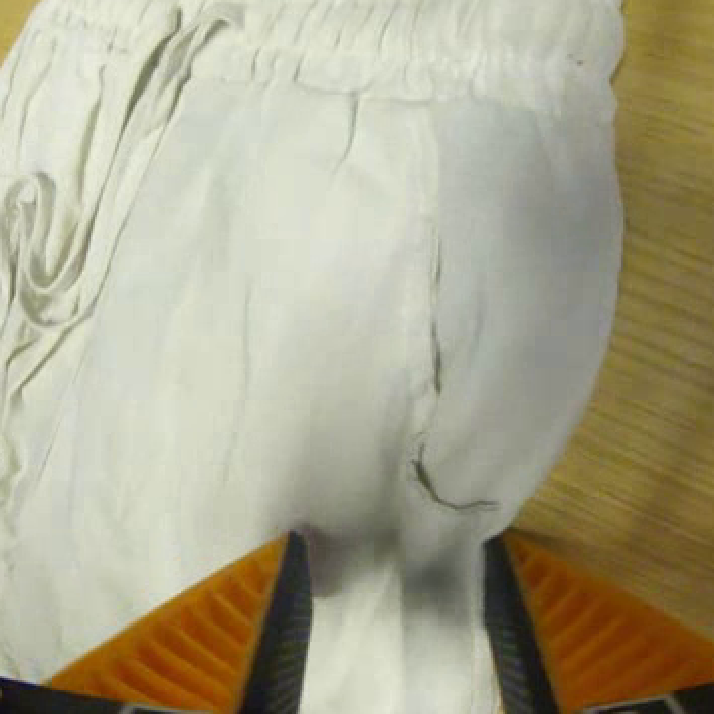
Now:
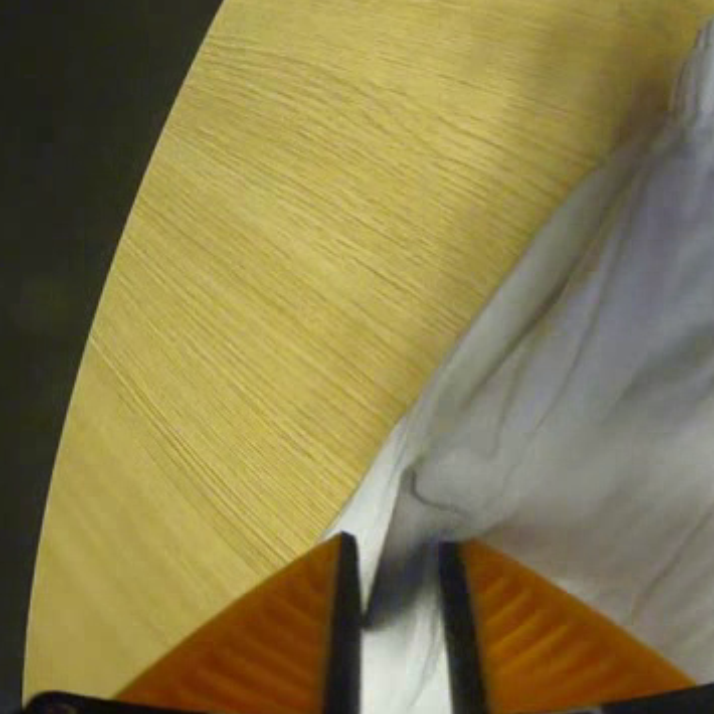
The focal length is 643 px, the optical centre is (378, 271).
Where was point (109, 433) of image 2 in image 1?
out of view
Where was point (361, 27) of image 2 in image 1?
out of view
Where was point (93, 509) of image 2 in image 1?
out of view
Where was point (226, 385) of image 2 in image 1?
out of view
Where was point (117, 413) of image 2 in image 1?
out of view
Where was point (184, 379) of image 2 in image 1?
out of view
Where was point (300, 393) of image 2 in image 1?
out of view
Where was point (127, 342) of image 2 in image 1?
out of view
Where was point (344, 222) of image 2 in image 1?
out of view
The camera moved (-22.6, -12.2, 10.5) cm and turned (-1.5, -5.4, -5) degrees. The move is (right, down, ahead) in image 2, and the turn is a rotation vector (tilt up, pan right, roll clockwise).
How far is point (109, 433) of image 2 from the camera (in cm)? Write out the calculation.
Match in image 1: out of view, so can't triangulate
Estimated depth ≈ 38.3 cm
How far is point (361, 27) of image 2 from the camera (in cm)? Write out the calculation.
Match in image 1: out of view, so can't triangulate
Estimated depth ≈ 29.2 cm
